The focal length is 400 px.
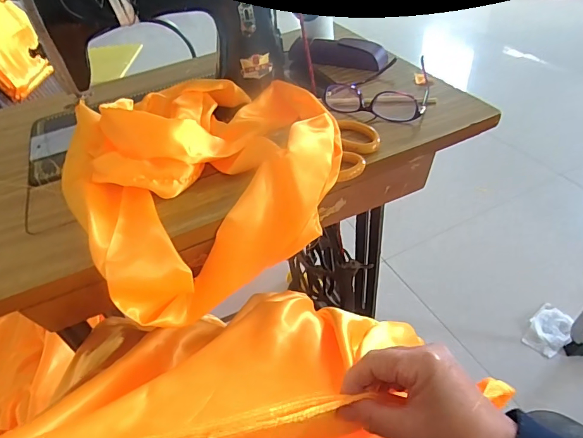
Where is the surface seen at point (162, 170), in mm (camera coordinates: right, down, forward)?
(-133, -50, 419)

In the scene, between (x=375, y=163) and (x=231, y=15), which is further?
(x=231, y=15)

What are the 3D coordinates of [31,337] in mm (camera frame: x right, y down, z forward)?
(-664, 301, 1034)

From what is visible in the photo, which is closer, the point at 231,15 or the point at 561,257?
the point at 231,15

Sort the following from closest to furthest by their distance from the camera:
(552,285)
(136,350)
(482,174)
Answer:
(136,350) < (552,285) < (482,174)

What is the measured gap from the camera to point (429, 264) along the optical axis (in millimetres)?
1254

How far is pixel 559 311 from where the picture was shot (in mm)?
1067

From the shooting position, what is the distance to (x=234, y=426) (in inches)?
10.12

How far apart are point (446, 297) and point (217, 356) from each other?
910 millimetres

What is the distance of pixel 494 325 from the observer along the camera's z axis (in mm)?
1084

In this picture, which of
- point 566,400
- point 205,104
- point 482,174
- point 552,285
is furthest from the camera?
point 482,174

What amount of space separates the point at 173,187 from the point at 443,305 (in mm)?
957

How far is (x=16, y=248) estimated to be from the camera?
1.306 feet

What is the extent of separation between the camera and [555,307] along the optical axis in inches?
42.63

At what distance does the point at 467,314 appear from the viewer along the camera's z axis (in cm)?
111.6

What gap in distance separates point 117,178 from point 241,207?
0.132 m

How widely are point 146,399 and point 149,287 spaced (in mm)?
93

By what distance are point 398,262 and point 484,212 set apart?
39.4 centimetres

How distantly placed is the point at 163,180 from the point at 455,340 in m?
0.928

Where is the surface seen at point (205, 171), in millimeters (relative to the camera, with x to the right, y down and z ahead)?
(-98, -53, 459)

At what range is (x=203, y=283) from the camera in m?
0.426

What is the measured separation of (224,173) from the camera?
452mm

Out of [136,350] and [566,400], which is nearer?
[136,350]
